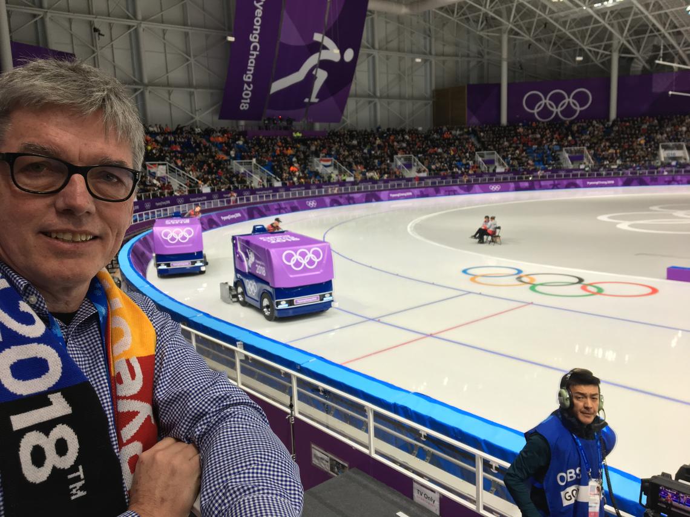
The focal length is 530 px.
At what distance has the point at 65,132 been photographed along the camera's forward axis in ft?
4.36

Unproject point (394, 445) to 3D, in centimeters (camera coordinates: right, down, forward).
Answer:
(42, 158, 446)

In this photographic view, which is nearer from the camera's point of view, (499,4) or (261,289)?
(261,289)

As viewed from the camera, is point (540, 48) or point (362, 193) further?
point (540, 48)

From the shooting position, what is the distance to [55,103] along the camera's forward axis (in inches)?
51.8

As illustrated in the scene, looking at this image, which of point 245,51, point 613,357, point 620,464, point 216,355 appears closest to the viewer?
point 620,464

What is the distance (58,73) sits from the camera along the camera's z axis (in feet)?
4.37

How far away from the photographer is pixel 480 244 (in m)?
19.3

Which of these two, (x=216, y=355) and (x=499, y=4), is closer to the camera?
(x=216, y=355)

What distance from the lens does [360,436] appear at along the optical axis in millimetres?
4773

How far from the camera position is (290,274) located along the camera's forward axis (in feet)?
36.1

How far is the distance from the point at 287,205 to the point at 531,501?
30383 mm

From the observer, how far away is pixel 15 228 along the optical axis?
4.23 feet

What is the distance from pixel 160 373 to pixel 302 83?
134 feet

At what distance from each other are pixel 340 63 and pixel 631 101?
30.2 meters

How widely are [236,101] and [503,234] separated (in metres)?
24.7

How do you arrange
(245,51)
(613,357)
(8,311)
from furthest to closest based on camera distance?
(245,51)
(613,357)
(8,311)

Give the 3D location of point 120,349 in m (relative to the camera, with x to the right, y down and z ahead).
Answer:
(-0.61, 0.25, 1.43)

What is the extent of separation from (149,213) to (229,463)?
25.4 metres

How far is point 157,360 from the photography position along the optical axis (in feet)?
5.02

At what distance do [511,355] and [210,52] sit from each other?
39.5 meters

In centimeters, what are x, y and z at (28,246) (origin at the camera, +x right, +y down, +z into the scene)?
(-77, -3, 129)

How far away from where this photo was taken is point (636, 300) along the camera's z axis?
37.7 feet
